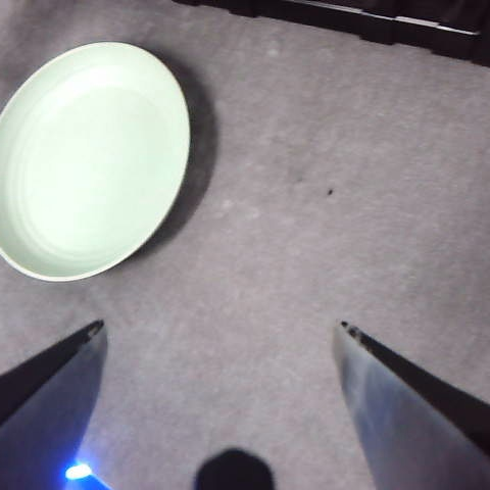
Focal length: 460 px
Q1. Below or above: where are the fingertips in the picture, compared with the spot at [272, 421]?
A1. The fingertips appear above the spot at [272, 421] in the picture.

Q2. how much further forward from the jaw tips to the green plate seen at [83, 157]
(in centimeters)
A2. 28.0 cm along the approach axis.

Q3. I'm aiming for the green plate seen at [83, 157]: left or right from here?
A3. Confirmed: left.

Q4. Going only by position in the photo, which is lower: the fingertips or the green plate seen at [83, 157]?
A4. The fingertips are lower in the photo.

